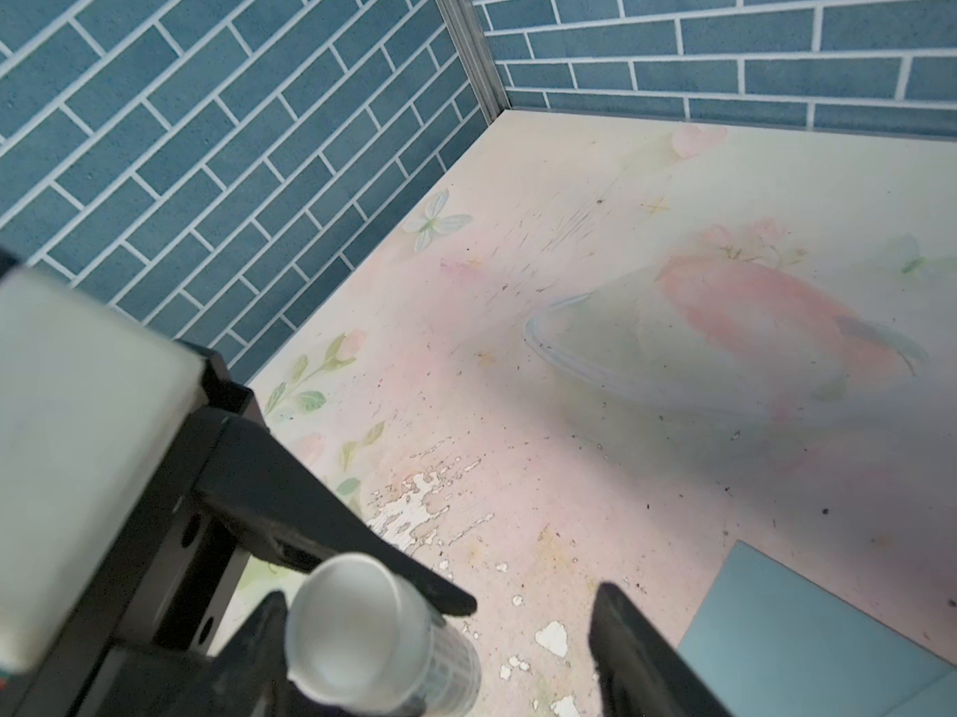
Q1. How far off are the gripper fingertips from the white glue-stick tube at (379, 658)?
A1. 0.6 in.

